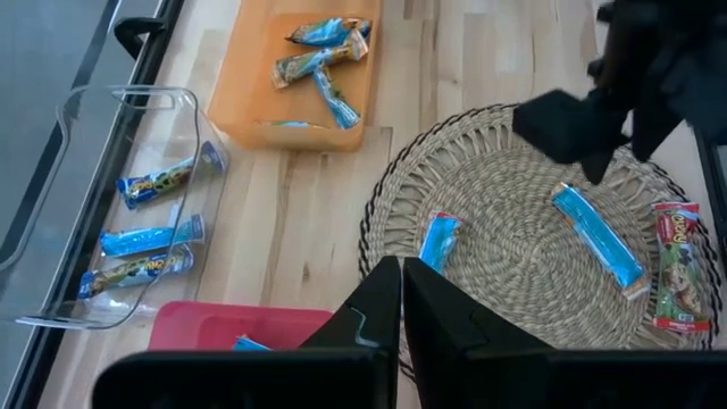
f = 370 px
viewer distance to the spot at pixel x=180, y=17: 23 inches
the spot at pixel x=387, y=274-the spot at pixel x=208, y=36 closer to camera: the spot at pixel x=387, y=274
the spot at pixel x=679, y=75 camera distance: 9 inches
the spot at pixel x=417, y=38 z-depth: 20 inches
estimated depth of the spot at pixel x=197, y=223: 17 inches
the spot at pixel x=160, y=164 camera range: 19 inches
